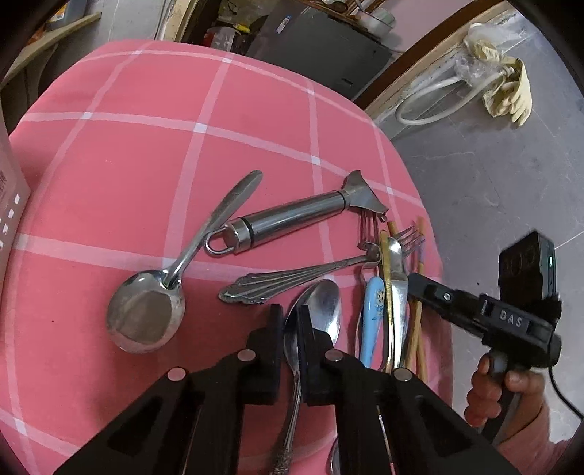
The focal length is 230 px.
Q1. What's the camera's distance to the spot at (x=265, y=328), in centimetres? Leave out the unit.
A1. 9.9

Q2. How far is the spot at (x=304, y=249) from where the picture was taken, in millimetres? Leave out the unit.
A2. 144

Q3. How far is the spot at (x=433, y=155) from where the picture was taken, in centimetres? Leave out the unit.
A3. 57.2

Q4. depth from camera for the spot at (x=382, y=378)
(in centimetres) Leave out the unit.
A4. 6.9

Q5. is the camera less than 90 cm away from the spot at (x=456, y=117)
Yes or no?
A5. Yes.

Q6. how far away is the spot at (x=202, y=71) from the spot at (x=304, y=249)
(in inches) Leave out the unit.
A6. 7.2

